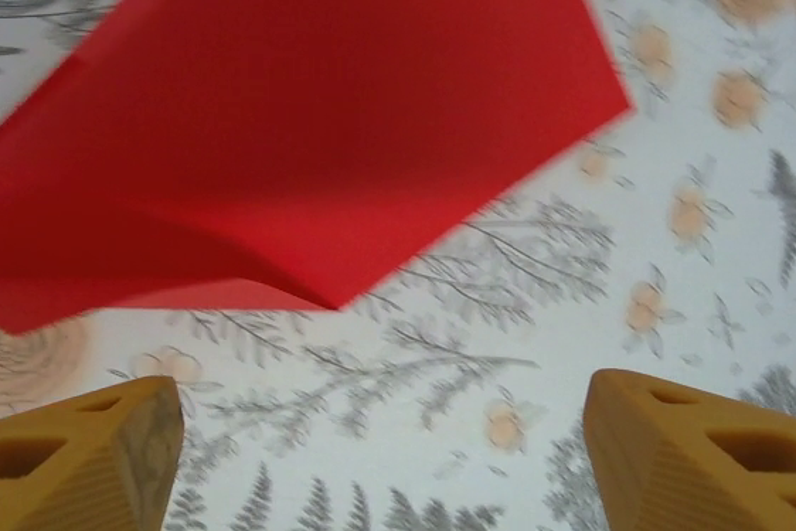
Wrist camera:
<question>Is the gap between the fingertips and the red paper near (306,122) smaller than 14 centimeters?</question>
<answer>yes</answer>
